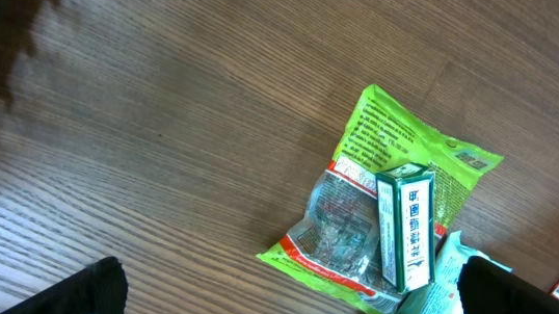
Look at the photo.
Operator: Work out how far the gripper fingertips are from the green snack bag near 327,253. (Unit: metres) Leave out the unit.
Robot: 0.164
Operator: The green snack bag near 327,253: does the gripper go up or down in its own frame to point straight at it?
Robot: down
